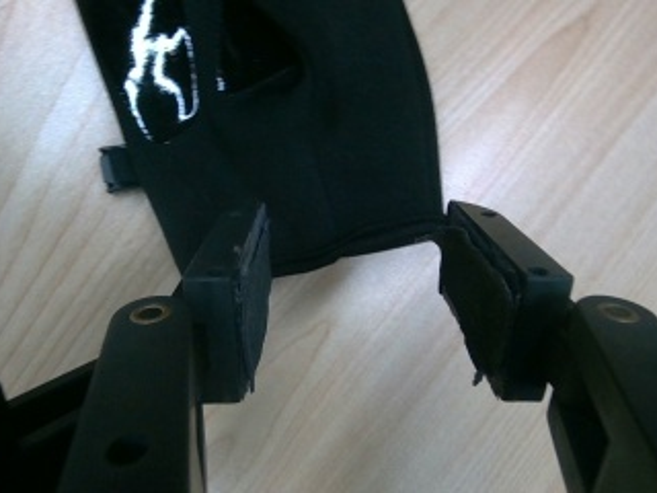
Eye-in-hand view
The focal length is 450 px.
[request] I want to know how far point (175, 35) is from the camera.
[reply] Approximately 12.2 centimetres
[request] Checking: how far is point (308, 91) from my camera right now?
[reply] Approximately 13.4 centimetres
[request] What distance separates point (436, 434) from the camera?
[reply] Approximately 15.4 centimetres
